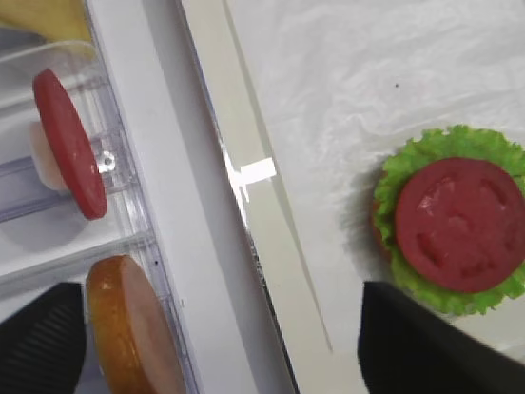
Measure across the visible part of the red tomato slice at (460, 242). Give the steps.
Physical size ≈ 8.0 cm
Edges: (460, 158), (460, 291)
Size in pixels = 291 − 158 = 133 px
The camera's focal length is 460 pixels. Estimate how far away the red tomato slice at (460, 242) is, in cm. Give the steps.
Distance from the camera = focal length × physical size / size in pixels = 460 × 8.0 / 133 = 27.7 cm
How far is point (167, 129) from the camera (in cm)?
31.1
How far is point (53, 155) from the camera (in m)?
0.24
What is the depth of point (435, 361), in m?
0.08
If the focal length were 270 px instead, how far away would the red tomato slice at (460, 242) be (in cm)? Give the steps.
Distance from the camera = focal length × physical size / size in pixels = 270 × 8.0 / 133 = 16.2 cm
